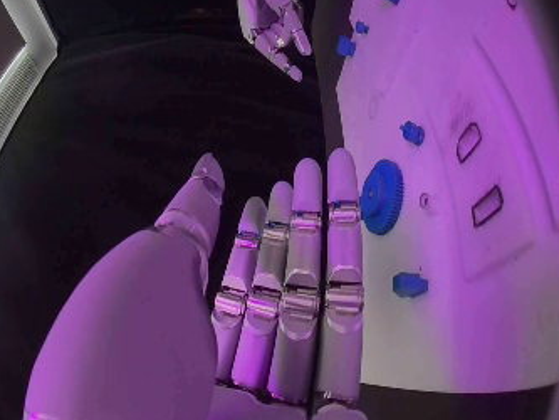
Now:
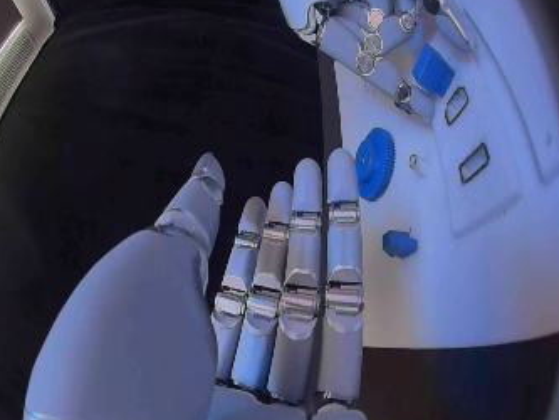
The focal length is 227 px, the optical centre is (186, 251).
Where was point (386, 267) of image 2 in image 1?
[396, 309]
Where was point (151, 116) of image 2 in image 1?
[153, 143]
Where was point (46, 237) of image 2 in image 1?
[47, 265]
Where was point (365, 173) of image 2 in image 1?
[372, 207]
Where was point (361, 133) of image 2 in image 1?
[368, 164]
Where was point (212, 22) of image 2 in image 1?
[212, 47]
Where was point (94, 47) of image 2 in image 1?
[96, 73]
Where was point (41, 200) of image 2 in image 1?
[42, 227]
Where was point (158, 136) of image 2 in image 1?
[159, 164]
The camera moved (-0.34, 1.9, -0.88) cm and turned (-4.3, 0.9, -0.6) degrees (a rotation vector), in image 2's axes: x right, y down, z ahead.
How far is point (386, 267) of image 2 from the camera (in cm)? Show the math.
In image 1: (396, 309)
Lens distortion: too large to triangulate
Depth ≈ 17.8 cm
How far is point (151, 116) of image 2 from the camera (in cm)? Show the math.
In image 1: (153, 143)
Lens distortion: too large to triangulate
Depth ≈ 70.6 cm
